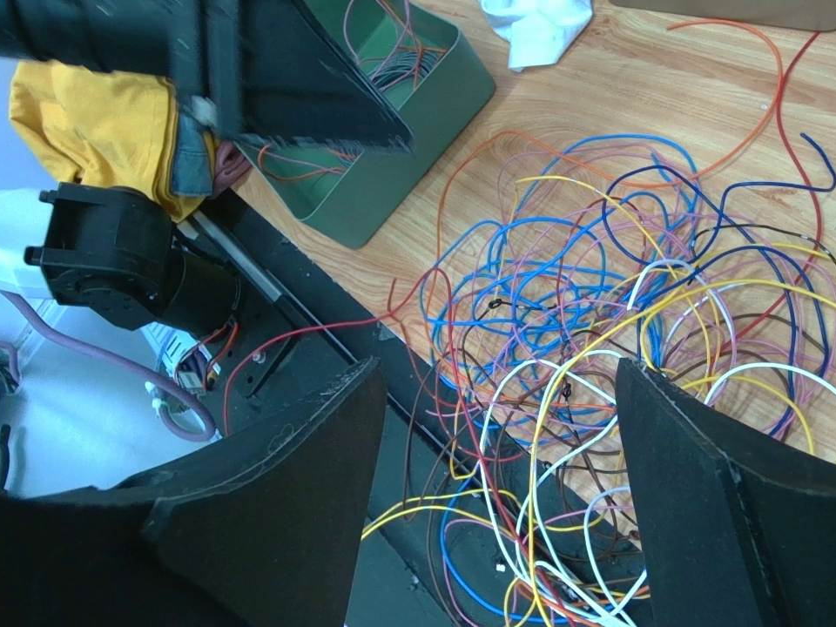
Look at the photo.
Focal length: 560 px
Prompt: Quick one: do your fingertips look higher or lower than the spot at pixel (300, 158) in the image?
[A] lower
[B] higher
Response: [A] lower

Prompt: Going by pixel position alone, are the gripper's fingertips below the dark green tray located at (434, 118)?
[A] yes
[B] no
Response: [A] yes

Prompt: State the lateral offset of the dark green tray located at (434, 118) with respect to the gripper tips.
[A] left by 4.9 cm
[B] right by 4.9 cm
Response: [A] left by 4.9 cm

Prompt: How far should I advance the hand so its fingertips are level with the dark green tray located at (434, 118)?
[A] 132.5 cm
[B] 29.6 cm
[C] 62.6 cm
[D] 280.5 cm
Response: [B] 29.6 cm

